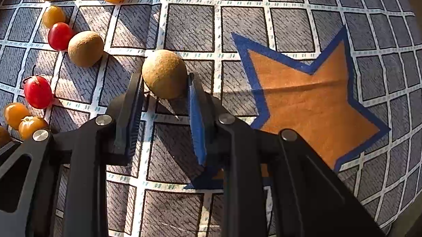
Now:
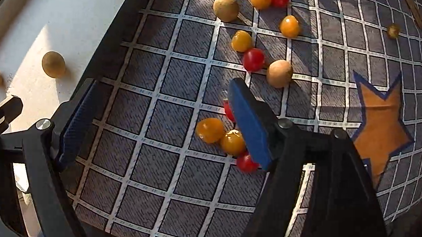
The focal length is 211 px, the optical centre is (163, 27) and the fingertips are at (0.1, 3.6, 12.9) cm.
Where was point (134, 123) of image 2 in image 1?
out of view
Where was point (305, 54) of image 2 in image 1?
[138, 20]
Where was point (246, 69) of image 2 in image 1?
[55, 48]
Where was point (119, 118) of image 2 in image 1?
out of view
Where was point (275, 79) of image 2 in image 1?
[74, 57]
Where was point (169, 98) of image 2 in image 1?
out of view
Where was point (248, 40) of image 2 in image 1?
[57, 15]
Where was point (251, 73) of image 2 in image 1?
[63, 52]
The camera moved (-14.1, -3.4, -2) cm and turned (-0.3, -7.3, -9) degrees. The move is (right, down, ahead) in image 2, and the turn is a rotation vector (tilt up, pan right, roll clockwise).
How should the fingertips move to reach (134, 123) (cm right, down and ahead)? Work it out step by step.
Same point in image 1: out of view, so can't triangulate
Depth by eye ≈ 17.4 cm
Right of the camera ≈ -2.6 cm
Down from the camera ≈ 8.7 cm
From the fingertips = (right, down, depth) - fingertips = (-2.6, 8.7, 17.4) - (0.1, 3.6, 12.9) = (-2.7, 5.1, 4.5) cm
Between the fingers? no
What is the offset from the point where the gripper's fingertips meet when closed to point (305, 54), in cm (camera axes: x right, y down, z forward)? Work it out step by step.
Same point in image 1: (138, 20)
Lens distortion: too large to triangulate
Depth by eye ≈ 17.6 cm
Right of the camera ≈ 14.3 cm
Down from the camera ≈ 2.7 cm
From the fingertips = (right, down, depth) - fingertips = (14.3, 2.7, 17.6) - (0.1, 3.6, 12.9) = (14.2, -0.9, 4.7) cm
Between the fingers? no
